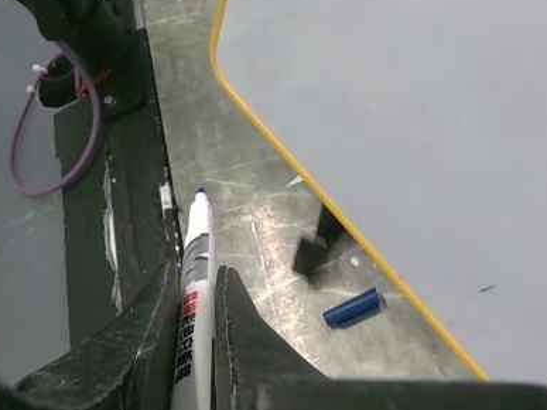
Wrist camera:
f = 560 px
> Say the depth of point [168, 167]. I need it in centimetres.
about 52.3 cm
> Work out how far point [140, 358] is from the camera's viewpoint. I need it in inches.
about 3.4 in
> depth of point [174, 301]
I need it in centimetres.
about 12.9 cm
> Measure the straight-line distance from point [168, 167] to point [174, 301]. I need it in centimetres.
about 40.5 cm
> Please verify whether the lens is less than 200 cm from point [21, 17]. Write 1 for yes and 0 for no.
1
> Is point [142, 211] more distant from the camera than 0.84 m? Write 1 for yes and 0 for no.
0
